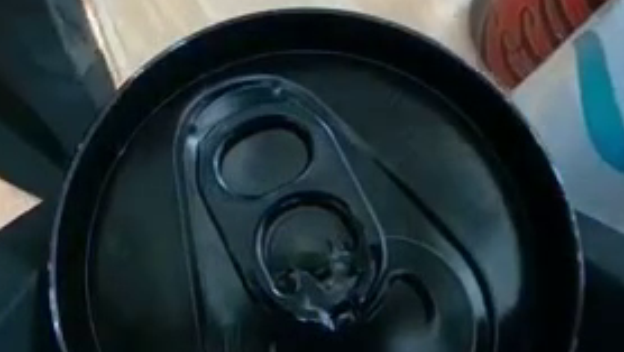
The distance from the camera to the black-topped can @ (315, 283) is 7.8 cm.
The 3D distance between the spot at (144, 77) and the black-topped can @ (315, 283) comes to 2.9 cm.
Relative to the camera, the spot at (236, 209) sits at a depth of 7.9 cm.
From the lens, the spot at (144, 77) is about 8.0 cm away.
